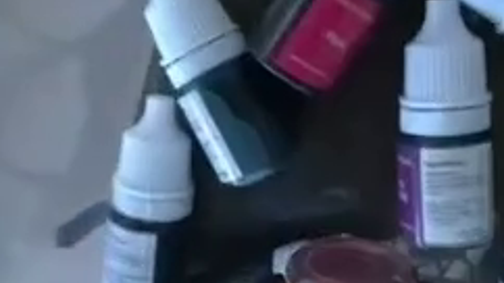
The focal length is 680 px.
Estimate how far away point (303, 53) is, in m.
0.129
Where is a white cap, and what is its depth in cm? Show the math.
Pixel: (150, 184)
Edge pixels: (153, 96), (153, 219)
Span in the image = 219 - 96 = 123 px
Real span ≈ 2.7 cm
Depth = focal length * real span / span in the image = 680 * 2.7 / 123 = 14.9 cm
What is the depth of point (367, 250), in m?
0.100
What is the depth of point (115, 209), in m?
0.152
